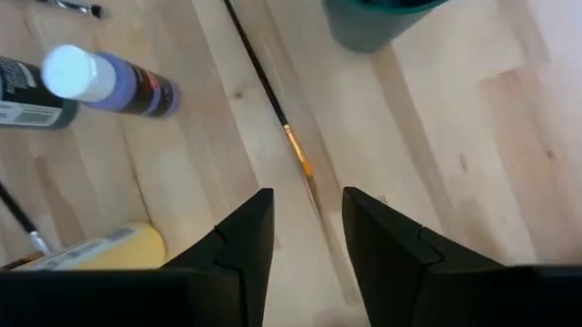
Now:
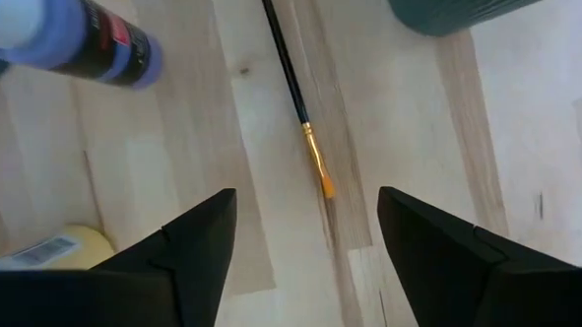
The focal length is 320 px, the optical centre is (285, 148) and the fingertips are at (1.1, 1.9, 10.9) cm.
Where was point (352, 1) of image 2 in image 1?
[306, 36]
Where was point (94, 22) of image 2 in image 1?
[140, 78]
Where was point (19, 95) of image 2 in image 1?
[83, 131]
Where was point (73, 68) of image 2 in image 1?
[130, 108]
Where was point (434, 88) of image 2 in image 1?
[373, 89]
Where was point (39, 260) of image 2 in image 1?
[109, 245]
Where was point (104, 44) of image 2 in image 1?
[147, 91]
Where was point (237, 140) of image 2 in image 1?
[239, 144]
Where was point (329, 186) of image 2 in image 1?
[308, 167]
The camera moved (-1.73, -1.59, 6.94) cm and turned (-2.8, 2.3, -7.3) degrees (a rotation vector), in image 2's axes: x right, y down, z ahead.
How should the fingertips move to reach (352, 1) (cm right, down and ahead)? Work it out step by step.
In image 1: (306, 36)
Lens distortion: small
With the camera's turn undone = (306, 36) rotated by (2.8, -2.3, 7.3) degrees = (309, 21)
Disparity in x = 309 - 352 = -43 px
Pixels from centre = 309 - 285 = 24 px
Depth = (focal length × move right - pixels from centre × move ahead) / disparity = (320 × (-1.73) - 24 × 6.94) / (-43) = (-553.6 - 166.56) / (-43) = -720.16 / (-43) = 16.7 cm
Right of the camera = (x - centre x) × depth / focal length = (352 - 285) × 16.7 / 320 = 3.5 cm
Down from the camera = (y - centre y) × depth / focal length = (1 - 148) × 16.7 / 320 = -7.7 cm
From the fingertips = (right, down, depth) - fingertips = (3.5, -7.7, 16.7) - (1.1, 1.9, 10.9) = (2.4, -9.6, 5.8) cm
Is that point where the fingertips would close? no
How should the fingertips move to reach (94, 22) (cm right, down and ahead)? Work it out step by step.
In image 1: (140, 78)
Lens distortion: small
With the camera's turn undone = (140, 78) rotated by (2.8, -2.3, 7.3) degrees = (134, 41)
Disparity in x = 134 - 94 = 40 px
Pixels from centre = 134 - 285 = -151 px
Depth = (focal length × move right - pixels from centre × move ahead) / disparity = (320 × (-1.73) - (-151) × 6.94) / 40 = (-553.6 - (-1047.94)) / 40 = 494.34 / 40 = 12.4 cm
Right of the camera ≈ -7.5 cm
Down from the camera ≈ -5.0 cm
From the fingertips = (right, down, depth) - fingertips = (-7.5, -5.0, 12.4) - (1.1, 1.9, 10.9) = (-8.6, -6.9, 1.5) cm
Is that point where the fingertips would close? no
